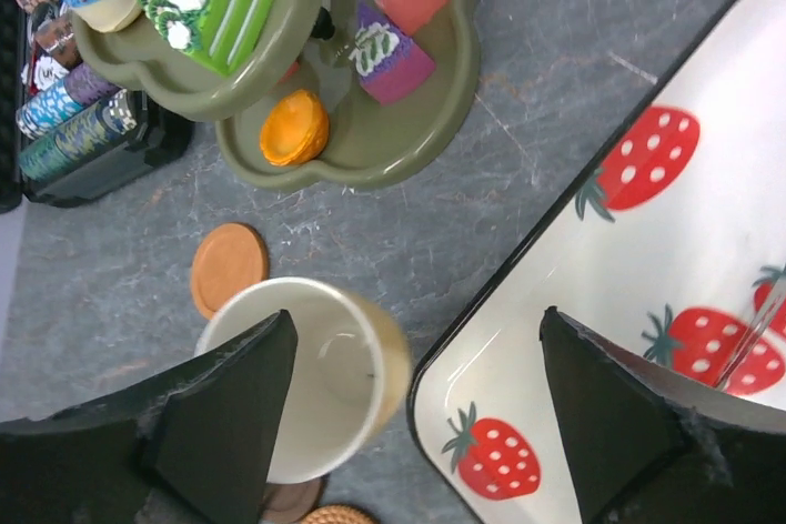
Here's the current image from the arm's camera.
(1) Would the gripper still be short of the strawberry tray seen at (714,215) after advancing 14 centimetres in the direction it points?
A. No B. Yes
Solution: A.
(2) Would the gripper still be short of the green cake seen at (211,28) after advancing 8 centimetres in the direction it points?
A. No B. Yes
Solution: B.
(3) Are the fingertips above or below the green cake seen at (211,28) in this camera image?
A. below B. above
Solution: A.
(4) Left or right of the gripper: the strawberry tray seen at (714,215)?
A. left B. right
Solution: B.
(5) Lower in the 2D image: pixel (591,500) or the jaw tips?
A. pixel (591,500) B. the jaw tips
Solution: A.
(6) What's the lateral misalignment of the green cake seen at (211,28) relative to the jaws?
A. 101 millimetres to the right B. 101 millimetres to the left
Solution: B.
